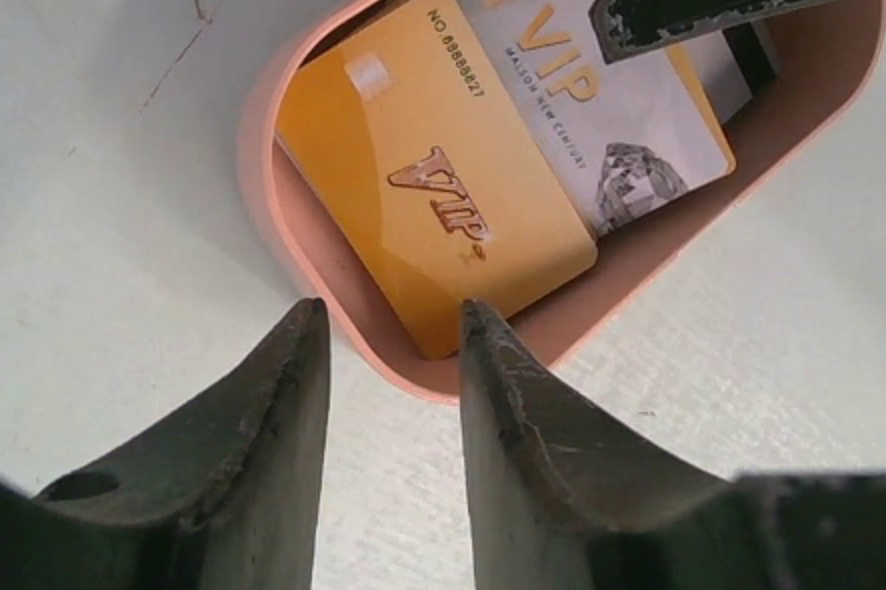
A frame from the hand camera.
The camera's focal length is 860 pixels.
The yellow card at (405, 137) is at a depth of 217 millimeters.
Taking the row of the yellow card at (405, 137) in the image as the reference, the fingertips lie below it.
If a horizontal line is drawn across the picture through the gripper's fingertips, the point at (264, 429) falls below it.
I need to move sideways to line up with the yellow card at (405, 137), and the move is 3 millimeters right.
